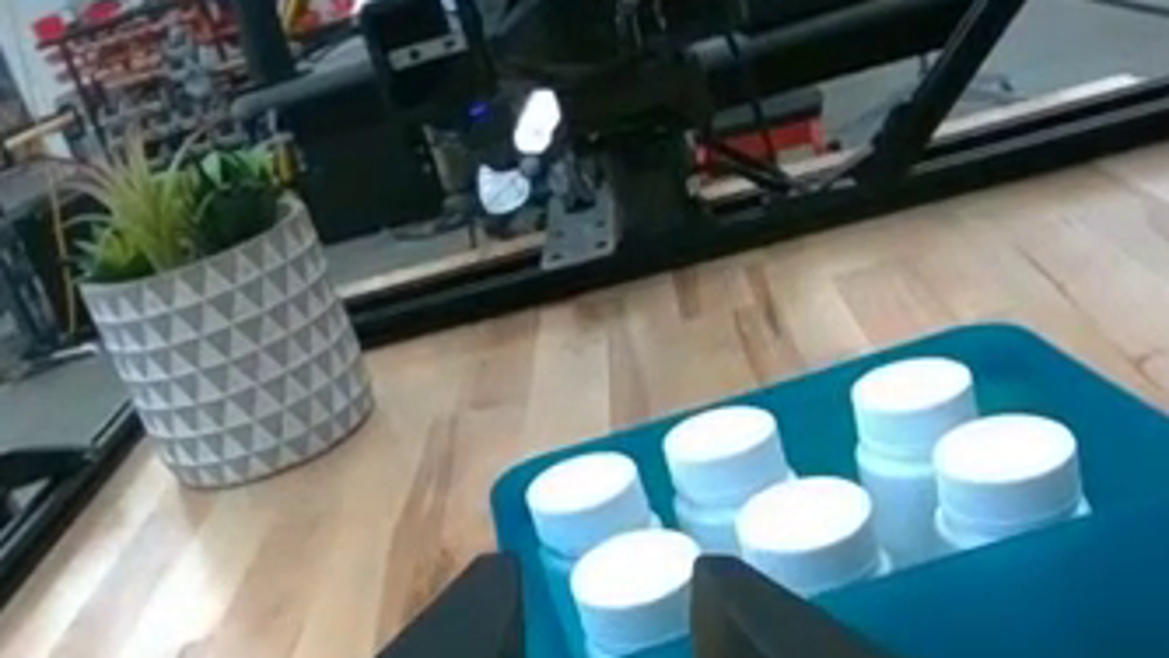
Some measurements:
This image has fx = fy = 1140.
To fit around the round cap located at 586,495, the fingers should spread 3cm.
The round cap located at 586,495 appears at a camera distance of 28cm.
